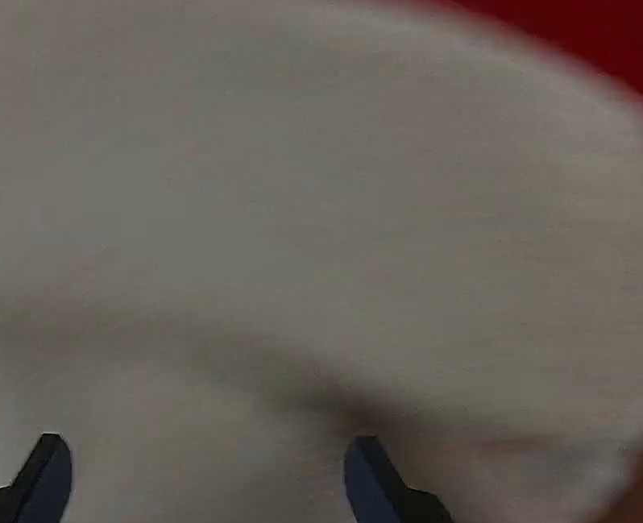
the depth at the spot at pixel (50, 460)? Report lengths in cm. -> 9.3 cm
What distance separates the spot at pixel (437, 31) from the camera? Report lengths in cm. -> 19.3 cm
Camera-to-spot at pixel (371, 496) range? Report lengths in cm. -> 10.6 cm
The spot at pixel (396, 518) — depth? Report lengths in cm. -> 9.1 cm
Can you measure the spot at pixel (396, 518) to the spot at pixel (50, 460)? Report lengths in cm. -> 7.8 cm
